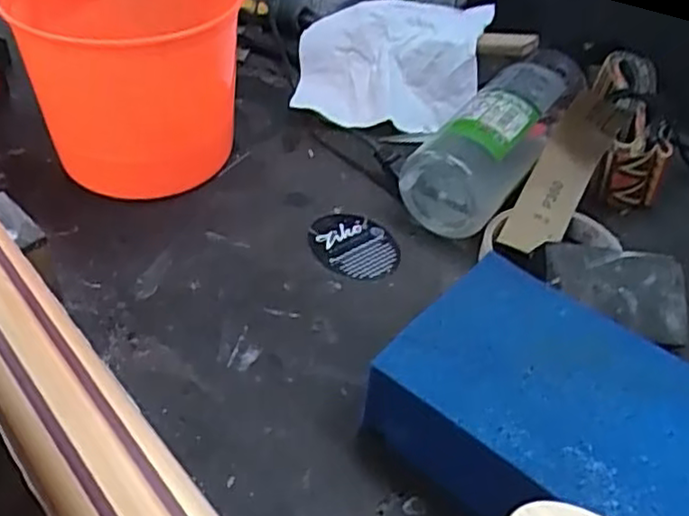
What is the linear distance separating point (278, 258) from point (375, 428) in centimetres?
13.5

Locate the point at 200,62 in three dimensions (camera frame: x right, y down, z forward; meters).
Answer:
(-0.087, -0.119, 0.425)

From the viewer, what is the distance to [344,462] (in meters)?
0.350

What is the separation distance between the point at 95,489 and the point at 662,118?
0.423 metres

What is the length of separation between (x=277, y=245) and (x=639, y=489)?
0.252 meters

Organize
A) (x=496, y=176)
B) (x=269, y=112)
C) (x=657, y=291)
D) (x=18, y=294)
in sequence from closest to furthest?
(x=18, y=294) < (x=657, y=291) < (x=496, y=176) < (x=269, y=112)

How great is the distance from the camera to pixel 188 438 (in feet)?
1.147

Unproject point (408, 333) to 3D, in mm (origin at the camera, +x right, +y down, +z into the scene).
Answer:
(30, 36, 337)

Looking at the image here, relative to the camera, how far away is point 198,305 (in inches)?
16.37

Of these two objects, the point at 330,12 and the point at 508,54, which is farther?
the point at 330,12

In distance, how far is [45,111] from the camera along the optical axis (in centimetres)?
46.9

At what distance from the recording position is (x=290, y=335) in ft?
1.333

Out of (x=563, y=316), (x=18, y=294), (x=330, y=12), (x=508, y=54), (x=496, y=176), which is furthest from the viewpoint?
(x=330, y=12)

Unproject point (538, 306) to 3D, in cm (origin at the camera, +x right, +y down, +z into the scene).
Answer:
(9.7, 2.4, 35.9)

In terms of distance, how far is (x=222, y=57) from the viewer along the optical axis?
449 mm

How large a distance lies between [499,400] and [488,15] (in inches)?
13.86

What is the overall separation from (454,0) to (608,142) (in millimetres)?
219

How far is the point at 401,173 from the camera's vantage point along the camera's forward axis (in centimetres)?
46.8

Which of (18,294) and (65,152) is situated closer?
(18,294)

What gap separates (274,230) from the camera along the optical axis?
46.6cm

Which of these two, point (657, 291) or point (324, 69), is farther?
point (324, 69)

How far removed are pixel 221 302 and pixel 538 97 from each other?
0.248m

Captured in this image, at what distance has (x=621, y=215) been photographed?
19.67 inches
